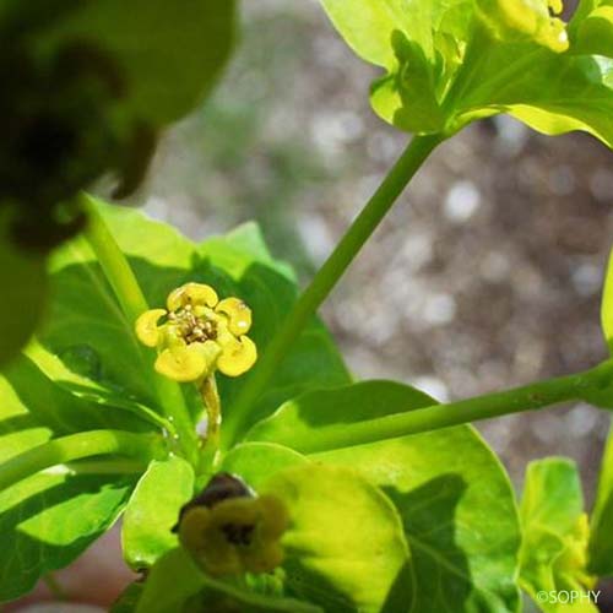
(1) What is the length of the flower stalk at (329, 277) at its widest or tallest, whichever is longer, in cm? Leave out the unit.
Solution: 2.4
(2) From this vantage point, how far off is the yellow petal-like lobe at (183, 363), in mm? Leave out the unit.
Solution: 121
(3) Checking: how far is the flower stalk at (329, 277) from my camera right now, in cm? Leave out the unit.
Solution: 12.5
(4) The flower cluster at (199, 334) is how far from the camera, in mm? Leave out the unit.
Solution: 125
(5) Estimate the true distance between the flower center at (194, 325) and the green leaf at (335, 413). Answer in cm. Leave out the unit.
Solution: 1.4
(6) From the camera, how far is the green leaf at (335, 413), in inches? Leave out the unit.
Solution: 5.2
